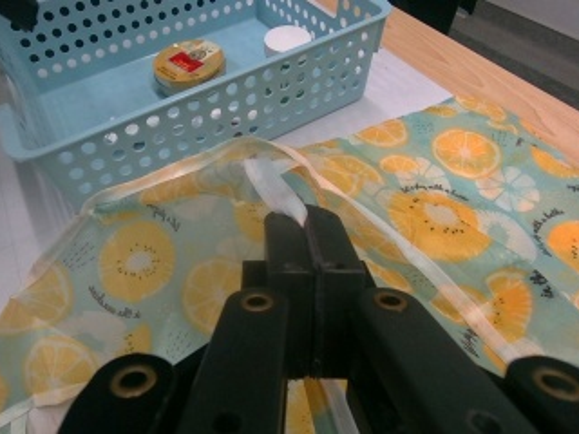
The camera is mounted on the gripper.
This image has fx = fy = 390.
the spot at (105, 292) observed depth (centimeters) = 20.8
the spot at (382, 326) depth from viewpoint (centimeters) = 6.6
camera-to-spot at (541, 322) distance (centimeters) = 23.8
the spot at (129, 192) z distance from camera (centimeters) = 18.2
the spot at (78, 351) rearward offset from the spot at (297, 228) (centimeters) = 11.4
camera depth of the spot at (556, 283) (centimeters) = 25.4
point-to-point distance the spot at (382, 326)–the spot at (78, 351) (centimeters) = 21.6
